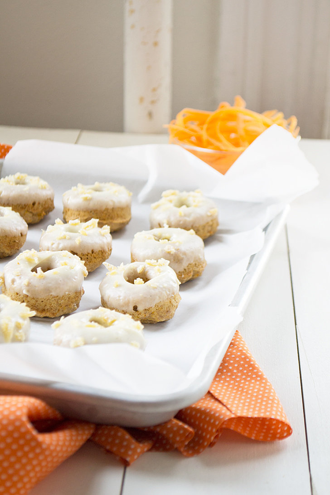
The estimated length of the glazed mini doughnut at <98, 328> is 65 mm.
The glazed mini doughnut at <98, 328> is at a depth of 612 mm.
